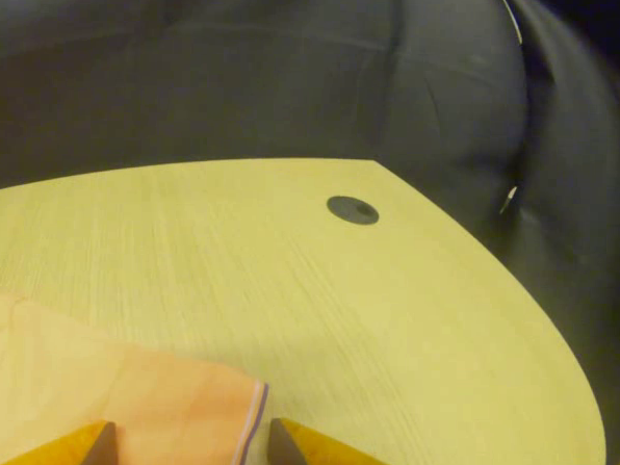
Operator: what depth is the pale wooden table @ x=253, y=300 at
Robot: Approximately 198 millimetres.
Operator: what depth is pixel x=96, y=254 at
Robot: Approximately 198 millimetres.
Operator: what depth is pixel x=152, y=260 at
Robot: Approximately 206 millimetres.
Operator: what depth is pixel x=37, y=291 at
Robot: Approximately 156 millimetres.
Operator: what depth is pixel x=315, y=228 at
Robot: Approximately 284 millimetres.
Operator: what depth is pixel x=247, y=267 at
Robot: Approximately 222 millimetres.
